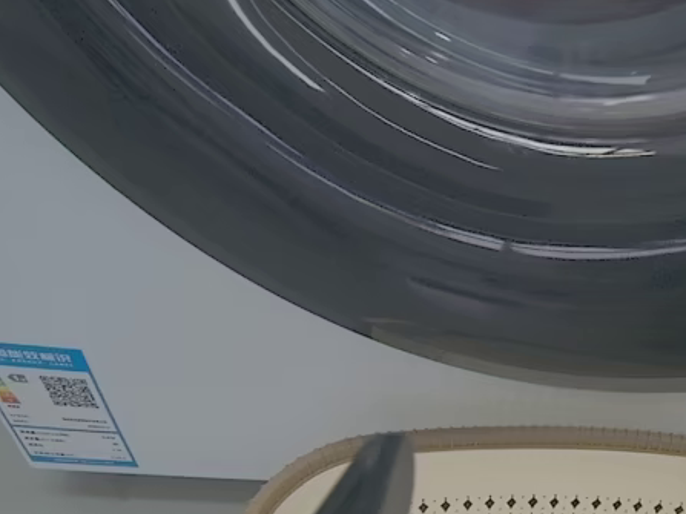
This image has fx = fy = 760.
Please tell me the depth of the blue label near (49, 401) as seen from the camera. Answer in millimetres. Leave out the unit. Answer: 470
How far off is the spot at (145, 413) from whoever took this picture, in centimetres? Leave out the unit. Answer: 46.4
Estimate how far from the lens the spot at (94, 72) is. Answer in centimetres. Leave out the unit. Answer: 29.9
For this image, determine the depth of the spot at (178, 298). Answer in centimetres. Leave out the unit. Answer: 40.0
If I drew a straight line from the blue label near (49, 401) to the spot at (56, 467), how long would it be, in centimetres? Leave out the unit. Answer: 6.6
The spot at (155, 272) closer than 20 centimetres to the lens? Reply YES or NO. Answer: NO
